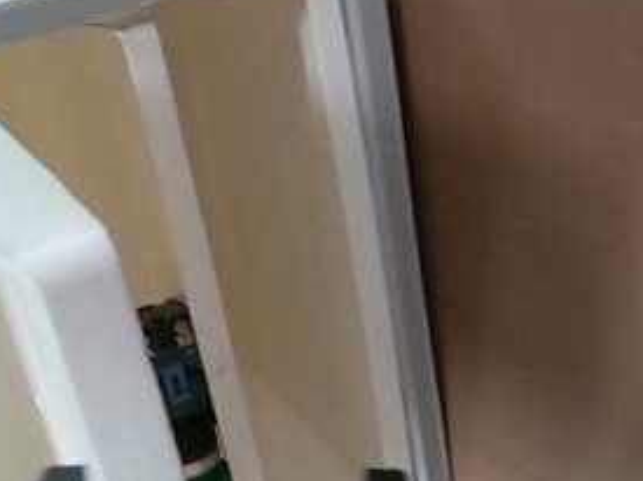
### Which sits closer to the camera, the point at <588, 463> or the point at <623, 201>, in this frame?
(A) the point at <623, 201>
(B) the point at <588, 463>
A

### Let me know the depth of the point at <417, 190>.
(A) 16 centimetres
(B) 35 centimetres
B

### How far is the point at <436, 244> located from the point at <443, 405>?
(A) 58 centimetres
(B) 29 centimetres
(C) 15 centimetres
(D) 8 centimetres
D

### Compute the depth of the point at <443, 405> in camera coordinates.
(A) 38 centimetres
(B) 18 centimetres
A

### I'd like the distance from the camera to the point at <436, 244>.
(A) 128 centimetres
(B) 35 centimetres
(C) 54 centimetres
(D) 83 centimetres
B

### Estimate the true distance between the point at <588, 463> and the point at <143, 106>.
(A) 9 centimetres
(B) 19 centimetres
B

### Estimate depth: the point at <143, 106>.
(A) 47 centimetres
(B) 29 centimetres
B

